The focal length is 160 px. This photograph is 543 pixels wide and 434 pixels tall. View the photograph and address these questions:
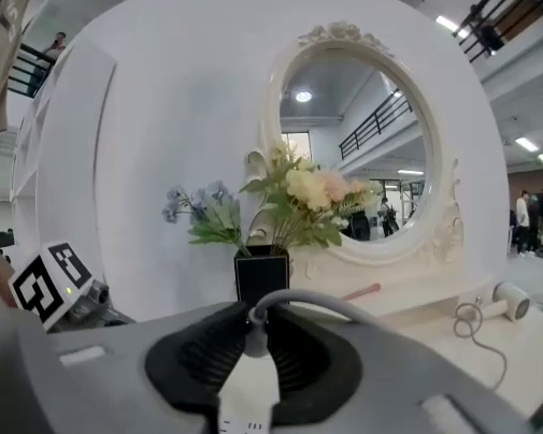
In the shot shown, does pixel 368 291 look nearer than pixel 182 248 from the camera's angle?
Yes

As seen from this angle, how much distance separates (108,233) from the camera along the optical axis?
45.9 centimetres

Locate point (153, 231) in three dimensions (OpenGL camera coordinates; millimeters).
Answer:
(-380, -45, -445)

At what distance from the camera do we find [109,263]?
465 mm

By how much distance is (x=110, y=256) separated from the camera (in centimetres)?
46.3

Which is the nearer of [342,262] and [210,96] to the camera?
[342,262]

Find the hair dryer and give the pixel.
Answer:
[509,298]

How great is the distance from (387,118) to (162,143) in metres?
4.800

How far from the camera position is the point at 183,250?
0.441m

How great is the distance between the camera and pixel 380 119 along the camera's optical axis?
3.340 m

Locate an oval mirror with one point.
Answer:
(363,163)

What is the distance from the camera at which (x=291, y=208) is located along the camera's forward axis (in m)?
0.283

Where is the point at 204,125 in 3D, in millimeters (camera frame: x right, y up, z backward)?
(-192, 273, -418)

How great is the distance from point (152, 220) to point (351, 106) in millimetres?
4574

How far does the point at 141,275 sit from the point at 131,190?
12.00 inches

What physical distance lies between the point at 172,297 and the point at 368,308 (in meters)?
0.559

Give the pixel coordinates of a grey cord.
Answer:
[344,307]

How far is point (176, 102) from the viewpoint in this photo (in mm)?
418

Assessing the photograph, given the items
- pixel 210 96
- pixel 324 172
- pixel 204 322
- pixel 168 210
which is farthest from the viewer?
pixel 210 96

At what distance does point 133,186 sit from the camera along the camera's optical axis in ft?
1.450
